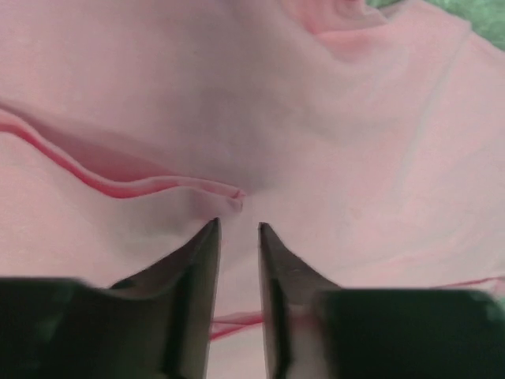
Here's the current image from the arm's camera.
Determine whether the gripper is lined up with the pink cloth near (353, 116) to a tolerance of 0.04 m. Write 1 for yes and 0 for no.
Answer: 0
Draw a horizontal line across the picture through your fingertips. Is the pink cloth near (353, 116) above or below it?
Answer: above
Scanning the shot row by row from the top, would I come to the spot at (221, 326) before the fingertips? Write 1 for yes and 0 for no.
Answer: 0
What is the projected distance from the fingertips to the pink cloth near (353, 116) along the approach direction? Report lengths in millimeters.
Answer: 64 mm
